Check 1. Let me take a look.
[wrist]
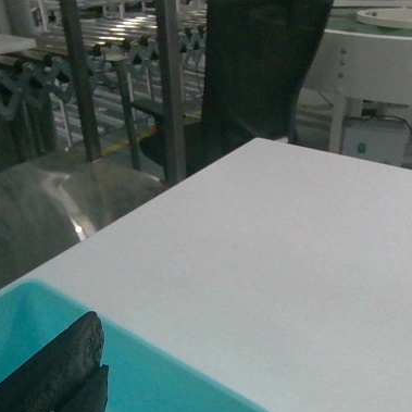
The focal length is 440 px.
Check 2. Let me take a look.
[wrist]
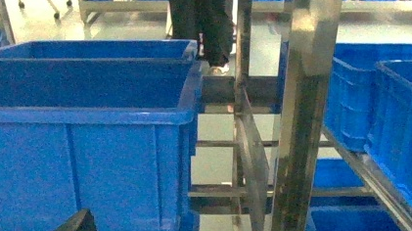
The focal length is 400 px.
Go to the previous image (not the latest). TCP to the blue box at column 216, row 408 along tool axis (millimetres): 92
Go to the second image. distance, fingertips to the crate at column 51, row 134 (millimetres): 404
